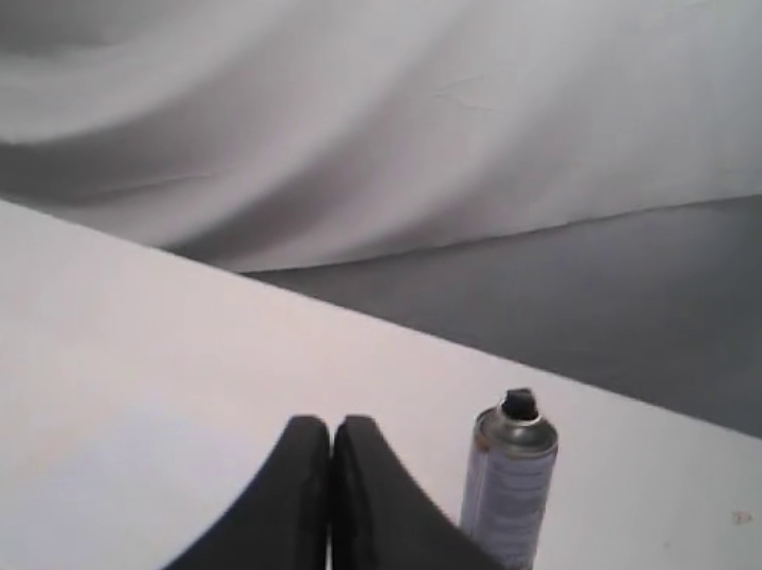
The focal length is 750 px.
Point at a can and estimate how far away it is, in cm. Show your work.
Location: (514, 443)
Opposite edges: (468, 471), (547, 488)
Size in the image = sqrt((547 - 468)**2 + (488 - 471)**2) = 81 px
Real size ~ 5.6 cm
Distance = focal length * real size / size in the image = 750 * 5.6 / 81 = 51.9 cm
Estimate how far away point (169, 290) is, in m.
0.997
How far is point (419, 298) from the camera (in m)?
1.223
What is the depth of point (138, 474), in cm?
67.8
